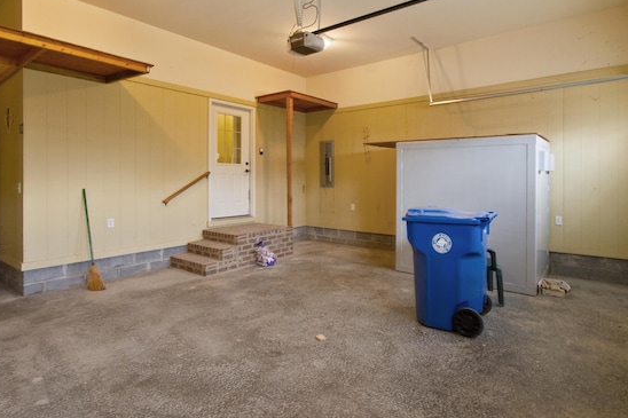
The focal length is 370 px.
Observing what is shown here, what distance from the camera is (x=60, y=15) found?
4673mm

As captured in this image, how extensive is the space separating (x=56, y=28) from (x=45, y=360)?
3.91 meters

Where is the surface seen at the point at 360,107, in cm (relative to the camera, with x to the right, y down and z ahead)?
(91, -198, 719)

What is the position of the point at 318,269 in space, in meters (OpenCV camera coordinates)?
(0.07, 0.89, 5.39)

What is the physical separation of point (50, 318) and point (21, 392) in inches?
57.5

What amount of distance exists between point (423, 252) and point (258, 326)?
1.59m

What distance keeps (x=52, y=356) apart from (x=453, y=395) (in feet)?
9.35

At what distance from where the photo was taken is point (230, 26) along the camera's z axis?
552cm

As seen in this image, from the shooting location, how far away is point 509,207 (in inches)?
163

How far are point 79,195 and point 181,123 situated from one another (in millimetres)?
1796

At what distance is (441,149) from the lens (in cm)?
465

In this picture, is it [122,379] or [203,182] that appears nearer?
[122,379]

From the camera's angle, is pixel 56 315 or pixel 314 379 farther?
pixel 56 315

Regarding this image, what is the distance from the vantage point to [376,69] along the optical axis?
6.95m

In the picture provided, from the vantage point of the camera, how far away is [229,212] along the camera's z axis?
6702 millimetres

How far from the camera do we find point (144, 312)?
3.78m

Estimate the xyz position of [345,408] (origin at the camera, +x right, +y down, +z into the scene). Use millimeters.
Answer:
(182, 1132, 2084)

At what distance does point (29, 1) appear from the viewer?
4438 mm

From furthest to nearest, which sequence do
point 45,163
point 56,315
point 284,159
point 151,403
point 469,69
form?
point 284,159 > point 469,69 > point 45,163 > point 56,315 > point 151,403

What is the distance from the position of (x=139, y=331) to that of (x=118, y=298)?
1.17 m

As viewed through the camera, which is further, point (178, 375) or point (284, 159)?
point (284, 159)

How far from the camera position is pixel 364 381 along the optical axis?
92.7 inches

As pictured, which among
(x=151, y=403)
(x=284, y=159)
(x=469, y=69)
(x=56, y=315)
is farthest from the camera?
(x=284, y=159)
